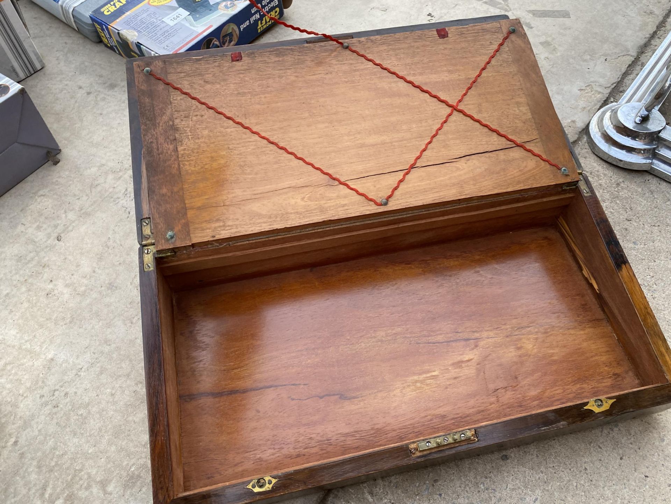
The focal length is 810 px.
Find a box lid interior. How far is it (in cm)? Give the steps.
Pixel: (340, 130)
Edges: (142, 151), (552, 107)
Span in the image = sqrt((552 - 142)**2 + (151 - 107)**2) = 412 px
Actual span ~ 46.0 cm
Distance from the camera = focal length * actual span / span in the image = 810 * 46.0 / 412 = 90.4 cm
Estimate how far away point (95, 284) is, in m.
1.041
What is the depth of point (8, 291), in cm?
103.4
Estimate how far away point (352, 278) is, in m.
0.943
